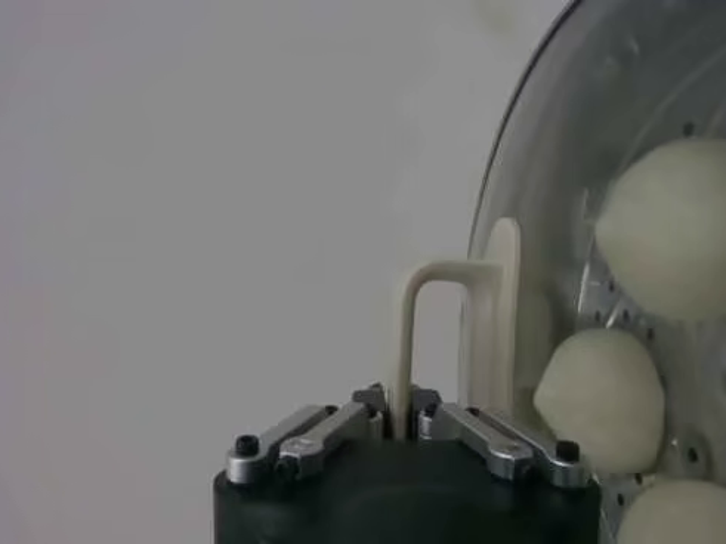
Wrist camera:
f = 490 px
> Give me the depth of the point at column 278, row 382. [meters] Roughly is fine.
0.51m
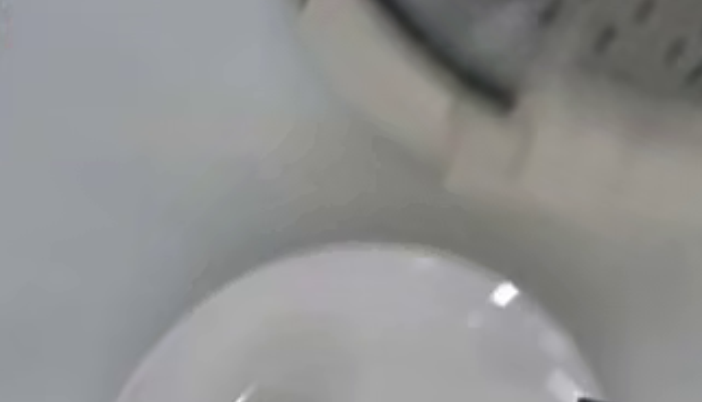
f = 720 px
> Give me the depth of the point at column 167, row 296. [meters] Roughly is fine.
0.41m
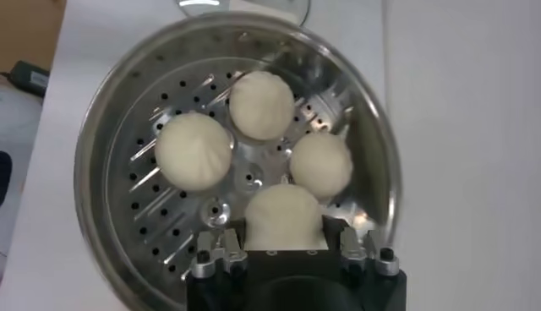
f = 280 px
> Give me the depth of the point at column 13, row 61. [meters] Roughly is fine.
1.02m
